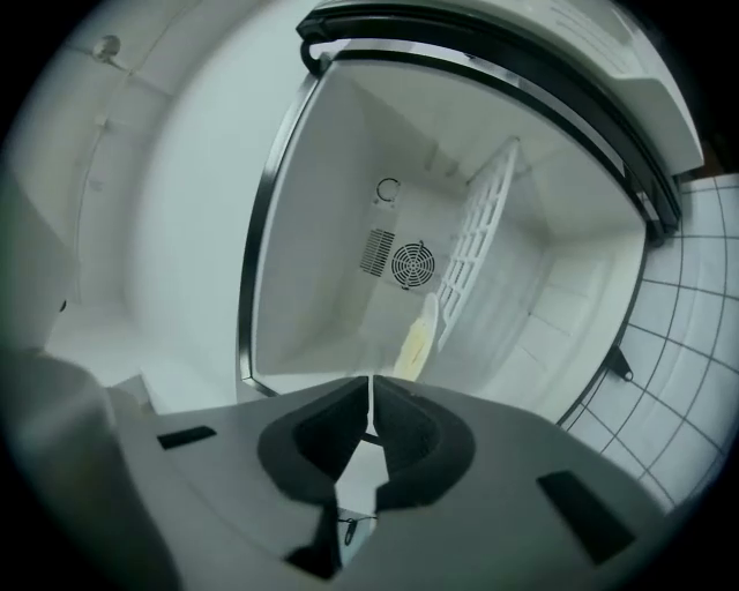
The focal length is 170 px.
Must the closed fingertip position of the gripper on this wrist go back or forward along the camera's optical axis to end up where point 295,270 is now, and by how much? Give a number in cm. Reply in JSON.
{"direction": "forward", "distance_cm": 9.0}

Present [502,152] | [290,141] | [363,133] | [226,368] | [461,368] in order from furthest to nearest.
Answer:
1. [226,368]
2. [461,368]
3. [363,133]
4. [502,152]
5. [290,141]

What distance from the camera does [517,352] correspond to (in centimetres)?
26.1

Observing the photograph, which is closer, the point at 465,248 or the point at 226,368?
the point at 465,248

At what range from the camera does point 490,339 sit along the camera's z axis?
0.312m

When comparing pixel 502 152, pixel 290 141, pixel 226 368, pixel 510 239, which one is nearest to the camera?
pixel 290 141

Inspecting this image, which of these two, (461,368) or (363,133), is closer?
(363,133)

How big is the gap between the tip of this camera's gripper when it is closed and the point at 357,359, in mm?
196

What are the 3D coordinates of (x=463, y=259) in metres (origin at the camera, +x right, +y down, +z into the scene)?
(0.111, -0.041, 0.191)

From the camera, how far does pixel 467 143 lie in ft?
0.509

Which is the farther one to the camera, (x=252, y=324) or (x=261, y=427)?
(x=252, y=324)

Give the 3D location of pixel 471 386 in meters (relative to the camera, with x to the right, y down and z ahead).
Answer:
(0.200, 0.183, 0.292)

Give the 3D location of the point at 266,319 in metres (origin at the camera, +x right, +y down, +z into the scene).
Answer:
(-0.116, 0.029, 0.177)

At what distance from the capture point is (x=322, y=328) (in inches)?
13.09

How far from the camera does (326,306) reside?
32.9 centimetres

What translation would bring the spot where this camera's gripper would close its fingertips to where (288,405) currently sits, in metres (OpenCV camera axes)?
(-0.027, -0.006, -0.045)

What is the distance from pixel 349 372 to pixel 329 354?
0.047 metres

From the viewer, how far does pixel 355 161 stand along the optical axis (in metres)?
0.209

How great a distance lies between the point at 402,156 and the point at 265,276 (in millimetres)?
269

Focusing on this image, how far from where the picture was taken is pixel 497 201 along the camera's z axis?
13.9cm

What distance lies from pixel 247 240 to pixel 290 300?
90 mm

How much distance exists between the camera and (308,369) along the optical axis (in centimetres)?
23.0

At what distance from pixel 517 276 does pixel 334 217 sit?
348 mm

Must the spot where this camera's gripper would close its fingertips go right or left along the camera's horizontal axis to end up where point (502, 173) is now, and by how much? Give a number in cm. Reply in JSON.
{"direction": "right", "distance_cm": 14.6}

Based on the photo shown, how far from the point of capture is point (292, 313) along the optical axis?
0.736 ft

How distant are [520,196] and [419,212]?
171mm
